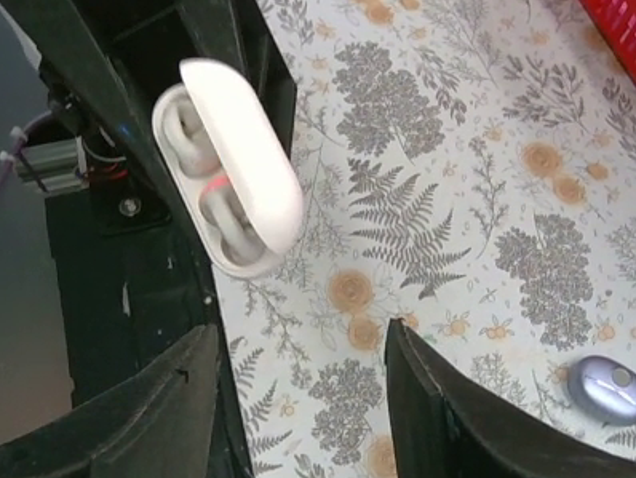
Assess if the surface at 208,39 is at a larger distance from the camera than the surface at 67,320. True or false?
false
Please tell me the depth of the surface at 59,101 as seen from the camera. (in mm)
501 millimetres
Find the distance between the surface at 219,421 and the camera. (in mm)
504 millimetres
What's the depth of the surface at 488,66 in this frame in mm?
672 millimetres
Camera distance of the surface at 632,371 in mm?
510 millimetres
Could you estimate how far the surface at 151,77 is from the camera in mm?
244 millimetres
